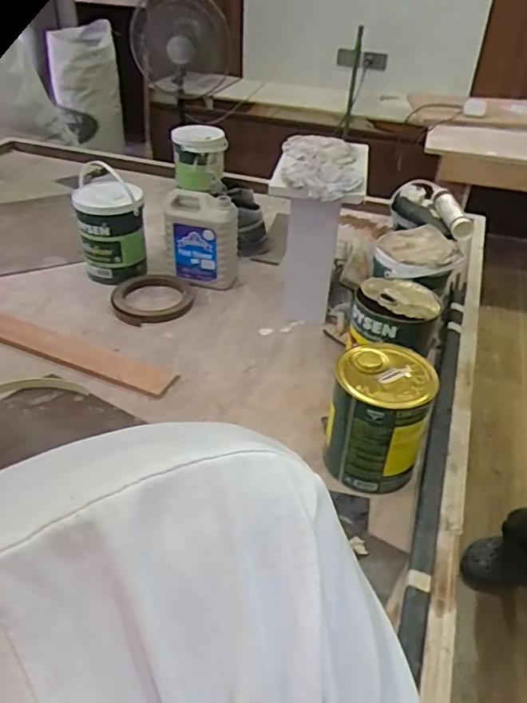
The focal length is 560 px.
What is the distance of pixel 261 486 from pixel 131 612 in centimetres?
5.8

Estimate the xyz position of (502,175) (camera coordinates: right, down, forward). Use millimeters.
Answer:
(800, -589, 1883)

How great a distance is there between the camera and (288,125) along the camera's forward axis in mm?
2705

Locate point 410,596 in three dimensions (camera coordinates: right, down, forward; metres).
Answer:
(0.204, 0.340, 0.781)

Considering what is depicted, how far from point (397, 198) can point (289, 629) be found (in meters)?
1.364

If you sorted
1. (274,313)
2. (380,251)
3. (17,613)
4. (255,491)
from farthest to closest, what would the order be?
(274,313)
(380,251)
(255,491)
(17,613)

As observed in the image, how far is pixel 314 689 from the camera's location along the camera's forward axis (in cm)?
19.2

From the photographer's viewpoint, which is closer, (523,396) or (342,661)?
(342,661)

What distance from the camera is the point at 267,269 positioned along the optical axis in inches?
61.89

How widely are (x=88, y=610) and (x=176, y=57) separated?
2.481m

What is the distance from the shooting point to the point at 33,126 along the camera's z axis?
2424mm

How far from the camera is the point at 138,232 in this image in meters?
1.463

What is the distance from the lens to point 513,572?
1.172 m

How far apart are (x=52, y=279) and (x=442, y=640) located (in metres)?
1.277

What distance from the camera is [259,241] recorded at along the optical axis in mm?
1625

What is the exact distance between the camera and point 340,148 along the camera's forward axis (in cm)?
135.2

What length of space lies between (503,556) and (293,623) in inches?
45.69

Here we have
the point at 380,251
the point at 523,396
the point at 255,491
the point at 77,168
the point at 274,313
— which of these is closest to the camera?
the point at 255,491

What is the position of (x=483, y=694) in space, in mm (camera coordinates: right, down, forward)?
(413, 644, 1056)

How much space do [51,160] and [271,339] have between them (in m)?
1.532

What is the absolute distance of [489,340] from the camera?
192.9 centimetres

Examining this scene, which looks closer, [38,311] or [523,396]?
[38,311]

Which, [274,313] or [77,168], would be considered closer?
[274,313]
